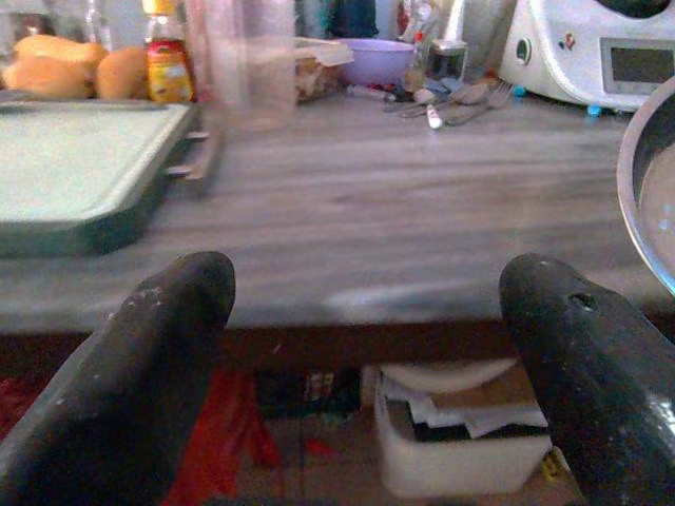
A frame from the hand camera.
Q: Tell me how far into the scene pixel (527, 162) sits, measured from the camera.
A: 16.1 inches
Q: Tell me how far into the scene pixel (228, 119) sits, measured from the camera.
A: 18.1 inches
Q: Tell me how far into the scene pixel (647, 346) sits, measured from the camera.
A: 2.5 inches
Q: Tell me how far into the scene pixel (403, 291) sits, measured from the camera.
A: 8.9 inches
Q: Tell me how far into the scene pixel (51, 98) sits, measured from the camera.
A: 17.6 inches
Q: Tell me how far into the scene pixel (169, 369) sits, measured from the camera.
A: 2.7 inches
